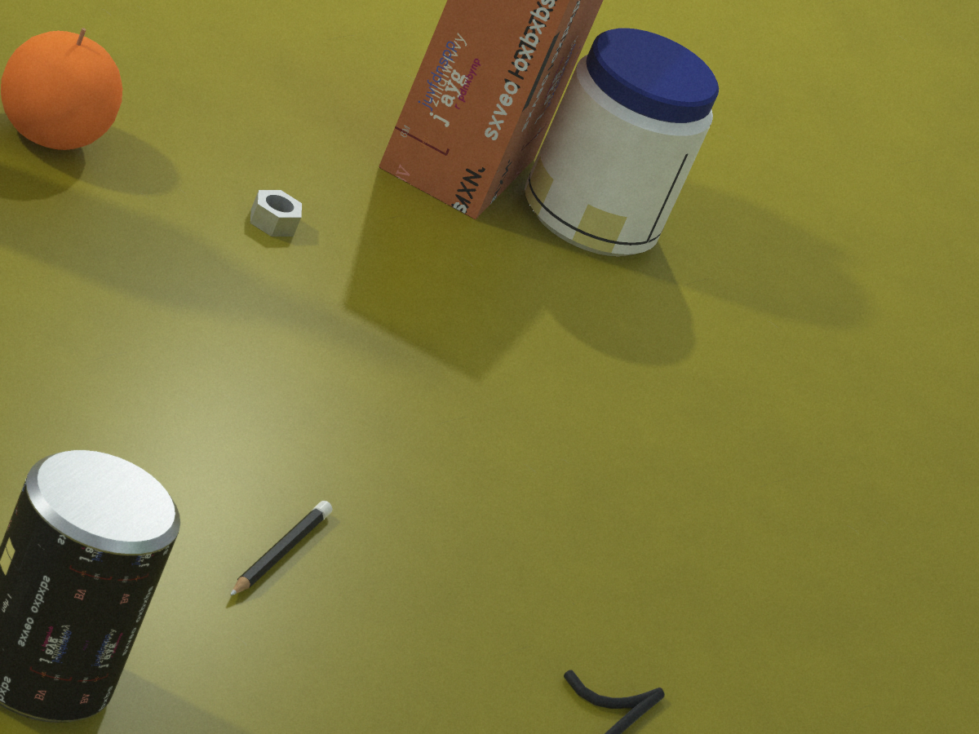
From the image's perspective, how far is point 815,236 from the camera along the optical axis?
2.790 metres

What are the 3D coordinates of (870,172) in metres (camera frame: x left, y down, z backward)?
(-0.239, -0.122, -2.884)

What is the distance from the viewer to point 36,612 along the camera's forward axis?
2.105 m

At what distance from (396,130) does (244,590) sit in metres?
0.455

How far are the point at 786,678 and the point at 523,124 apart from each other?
0.417 meters

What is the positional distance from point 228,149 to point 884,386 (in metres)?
0.405

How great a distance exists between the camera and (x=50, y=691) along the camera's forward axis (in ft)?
6.974

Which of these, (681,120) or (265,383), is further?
(681,120)

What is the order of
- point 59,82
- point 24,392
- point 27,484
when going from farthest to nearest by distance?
1. point 59,82
2. point 24,392
3. point 27,484

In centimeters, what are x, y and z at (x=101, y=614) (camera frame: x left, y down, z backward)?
(17.7, 11.3, -210.4)

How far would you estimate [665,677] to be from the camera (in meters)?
2.352

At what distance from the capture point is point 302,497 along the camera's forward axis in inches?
93.15

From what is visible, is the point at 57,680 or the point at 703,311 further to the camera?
the point at 703,311

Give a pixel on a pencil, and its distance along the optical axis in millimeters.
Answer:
(282,546), 2311 millimeters

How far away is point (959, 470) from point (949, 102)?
17.49 inches

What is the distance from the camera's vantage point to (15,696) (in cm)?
212.9

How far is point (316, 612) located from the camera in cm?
228.9

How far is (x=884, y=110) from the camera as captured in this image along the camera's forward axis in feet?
9.712

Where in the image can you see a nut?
(276, 213)
